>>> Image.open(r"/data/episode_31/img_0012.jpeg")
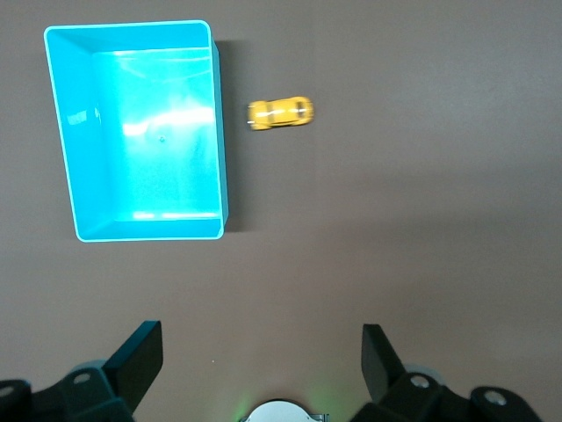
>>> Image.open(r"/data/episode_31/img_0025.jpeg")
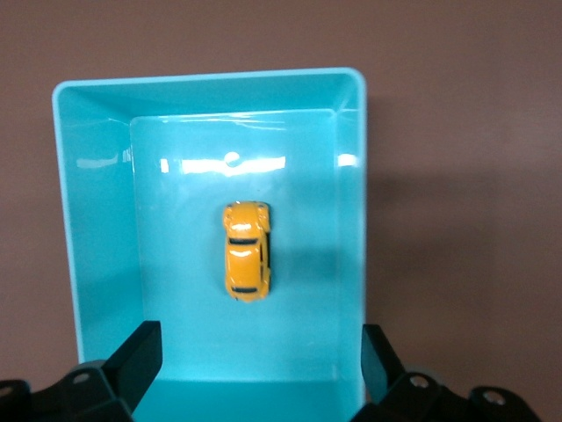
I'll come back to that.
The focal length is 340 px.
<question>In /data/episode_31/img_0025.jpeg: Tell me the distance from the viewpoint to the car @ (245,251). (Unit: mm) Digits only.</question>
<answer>337</answer>
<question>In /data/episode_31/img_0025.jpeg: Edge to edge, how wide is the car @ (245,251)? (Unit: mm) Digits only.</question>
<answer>44</answer>
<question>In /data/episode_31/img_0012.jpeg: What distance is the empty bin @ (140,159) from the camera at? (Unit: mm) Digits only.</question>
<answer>621</answer>
